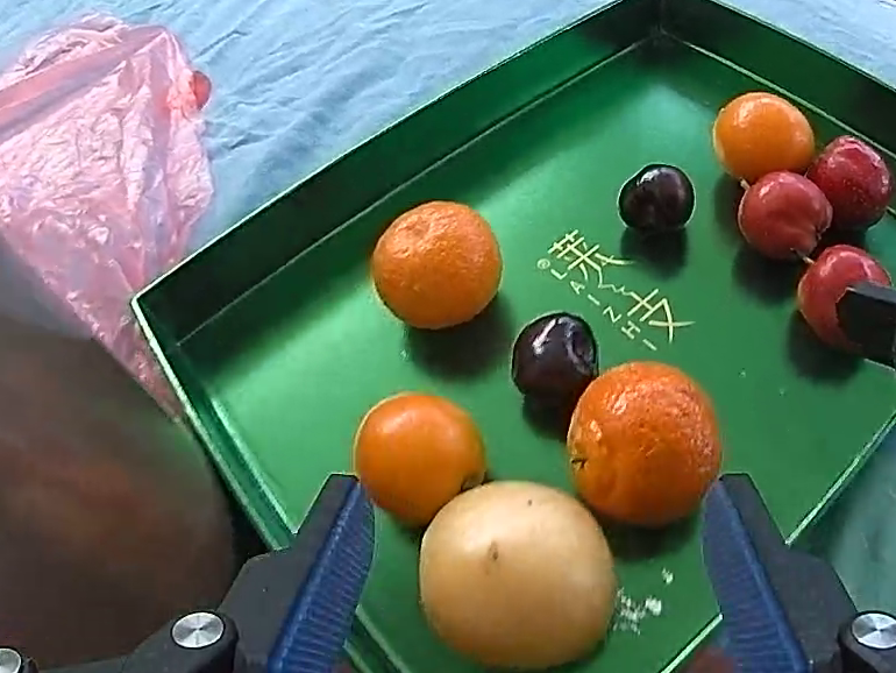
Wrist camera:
[request] Starting a slow upward pan at the bottom of the picture, which would a viewer see before the other: the pale yellow round fruit located at x=518, y=585 or the orange located at x=641, y=432?
[reply] the pale yellow round fruit
[request] Pushing the orange located at x=641, y=432 rightward: does that bring it nearer the image centre?
[reply] no
